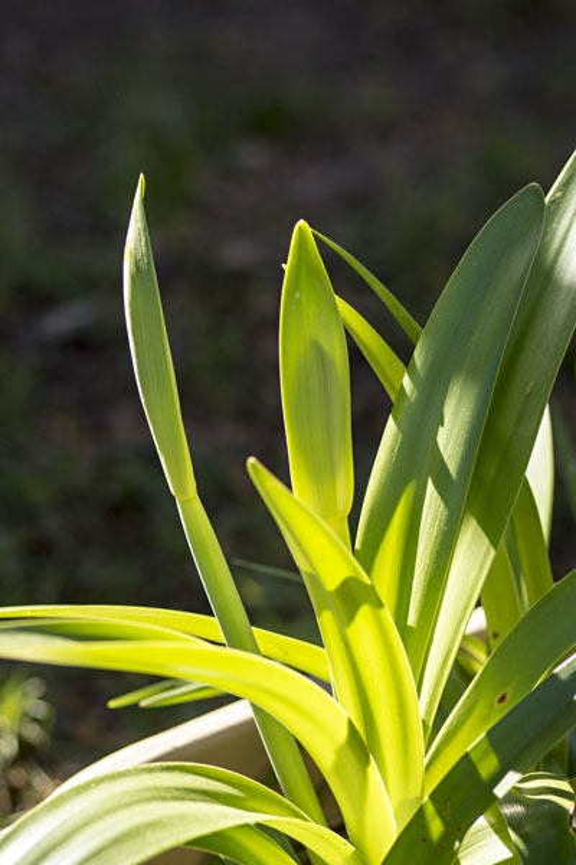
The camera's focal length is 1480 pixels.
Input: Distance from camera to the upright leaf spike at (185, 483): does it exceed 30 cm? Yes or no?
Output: Yes.
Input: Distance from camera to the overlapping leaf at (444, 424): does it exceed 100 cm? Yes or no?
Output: No.
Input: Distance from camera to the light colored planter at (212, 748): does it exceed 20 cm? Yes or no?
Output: Yes.
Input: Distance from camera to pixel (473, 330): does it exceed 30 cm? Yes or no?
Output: Yes.
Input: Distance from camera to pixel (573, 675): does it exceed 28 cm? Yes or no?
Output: Yes.
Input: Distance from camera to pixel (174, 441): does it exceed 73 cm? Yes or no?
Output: No.
